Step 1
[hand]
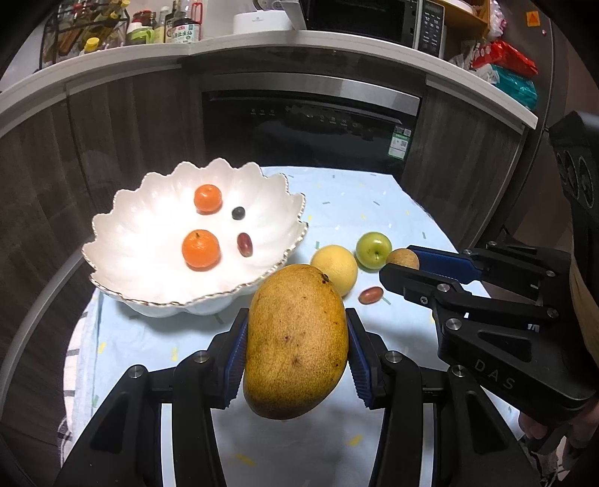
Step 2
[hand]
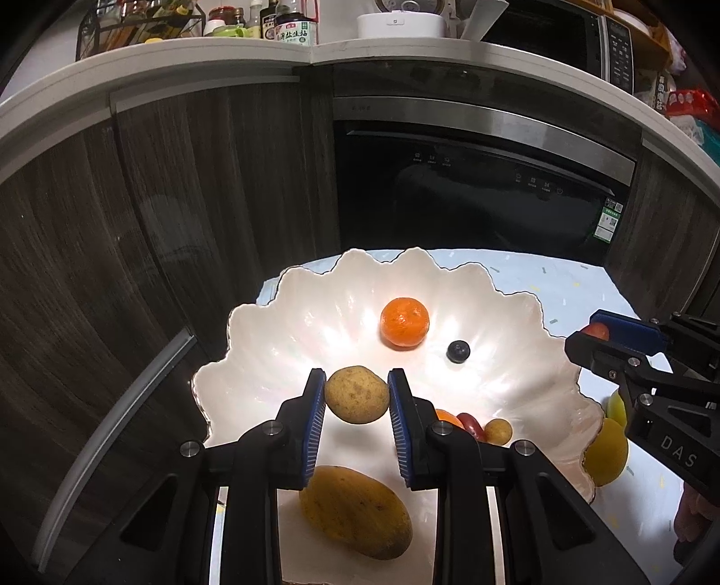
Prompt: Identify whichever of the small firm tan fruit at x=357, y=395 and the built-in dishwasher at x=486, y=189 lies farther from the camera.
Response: The built-in dishwasher

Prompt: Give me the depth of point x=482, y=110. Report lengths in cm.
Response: Approx. 33.3 centimeters

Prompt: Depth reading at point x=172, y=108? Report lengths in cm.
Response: Approx. 20.9 centimeters

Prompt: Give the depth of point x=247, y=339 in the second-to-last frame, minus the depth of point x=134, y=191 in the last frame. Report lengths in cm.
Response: -11.4 centimeters

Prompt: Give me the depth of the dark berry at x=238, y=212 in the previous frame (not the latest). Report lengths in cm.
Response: Approx. 32.8 centimeters

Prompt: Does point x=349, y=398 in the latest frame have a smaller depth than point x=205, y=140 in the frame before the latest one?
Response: Yep

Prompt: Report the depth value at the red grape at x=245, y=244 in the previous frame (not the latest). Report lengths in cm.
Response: Approx. 27.8 centimeters

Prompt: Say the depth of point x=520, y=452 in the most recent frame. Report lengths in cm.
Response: Approx. 6.2 centimeters

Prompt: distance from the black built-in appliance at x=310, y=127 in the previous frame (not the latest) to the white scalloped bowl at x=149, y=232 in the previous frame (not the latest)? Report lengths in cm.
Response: Approx. 45.1 centimeters

